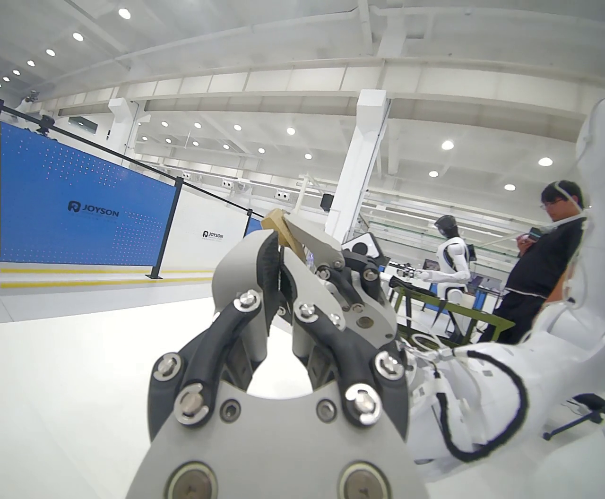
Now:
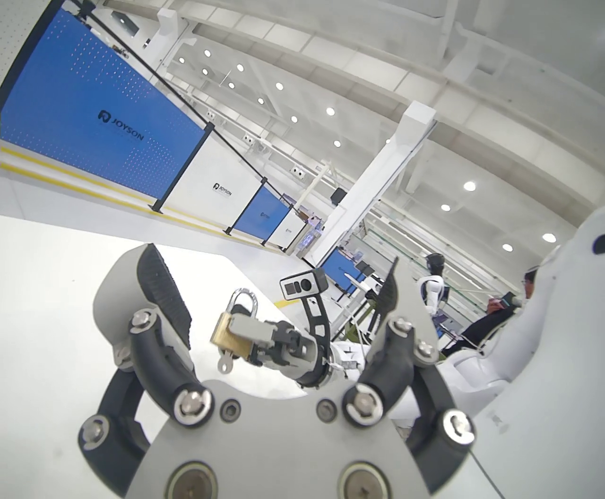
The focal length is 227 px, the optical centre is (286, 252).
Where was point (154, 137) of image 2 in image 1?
[131, 210]
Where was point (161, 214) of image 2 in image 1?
[161, 279]
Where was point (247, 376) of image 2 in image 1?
hidden
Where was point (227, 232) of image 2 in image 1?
hidden
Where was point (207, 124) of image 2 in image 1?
[176, 179]
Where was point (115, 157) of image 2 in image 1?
[100, 241]
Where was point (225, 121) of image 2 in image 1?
[201, 175]
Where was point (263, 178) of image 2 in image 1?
[248, 211]
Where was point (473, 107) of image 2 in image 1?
[419, 74]
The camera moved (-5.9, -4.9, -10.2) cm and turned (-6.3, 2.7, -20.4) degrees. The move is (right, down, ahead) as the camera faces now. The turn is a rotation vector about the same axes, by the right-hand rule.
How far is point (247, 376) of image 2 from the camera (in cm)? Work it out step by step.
Match in image 1: hidden, so can't triangulate
Depth by eye ≈ 42.4 cm
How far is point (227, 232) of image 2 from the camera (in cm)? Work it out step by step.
Match in image 1: hidden, so can't triangulate
Depth by eye ≈ 374.2 cm
